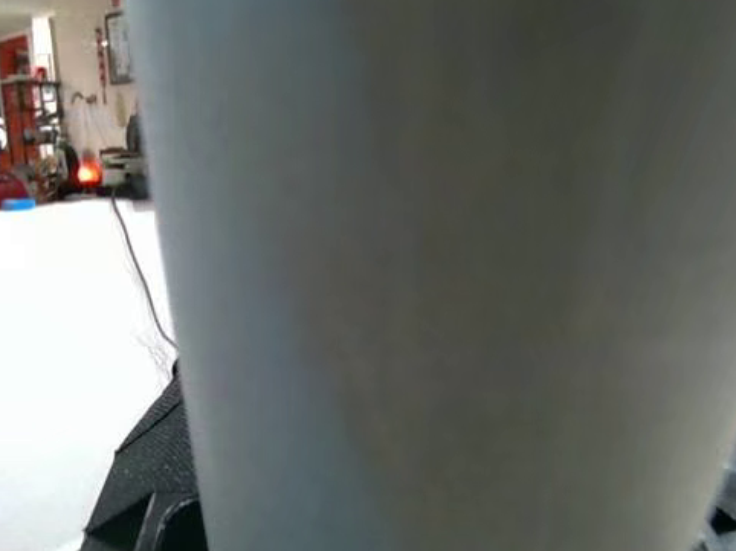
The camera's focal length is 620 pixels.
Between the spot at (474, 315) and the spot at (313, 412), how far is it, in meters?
0.016 m
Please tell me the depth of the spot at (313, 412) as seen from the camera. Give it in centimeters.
5.3 cm
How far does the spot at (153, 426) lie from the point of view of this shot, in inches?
3.1 in
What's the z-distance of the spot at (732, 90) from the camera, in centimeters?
4.2 cm
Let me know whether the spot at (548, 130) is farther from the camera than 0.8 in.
Yes
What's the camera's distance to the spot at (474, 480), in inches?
2.1 in
